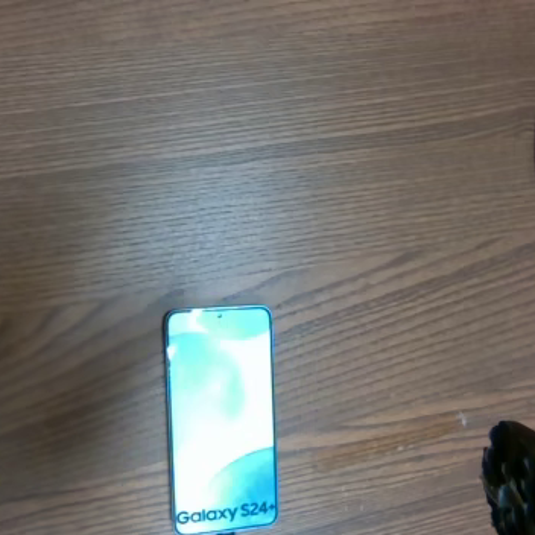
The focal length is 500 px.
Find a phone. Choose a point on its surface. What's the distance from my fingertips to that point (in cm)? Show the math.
Where the fingertips would meet: at (216, 449), depth ~ 9.5 cm
Phone: at (218, 341), depth ~ 34.2 cm
Forward = object depth - fingertip depth = 34.2 - 9.5 = 24.7 cm
Right of the fingertips ~ -0.2 cm
Down from the fingertips ~ 1.2 cm
Distance = sqrt(forward**2 + right**2 + down**2) = sqrt(24.7**2 + (-0.2)**2 + 1.2**2) = 24.7 cm
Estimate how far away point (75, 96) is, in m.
0.333
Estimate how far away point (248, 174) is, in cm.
35.5
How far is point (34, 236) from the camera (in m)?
0.328
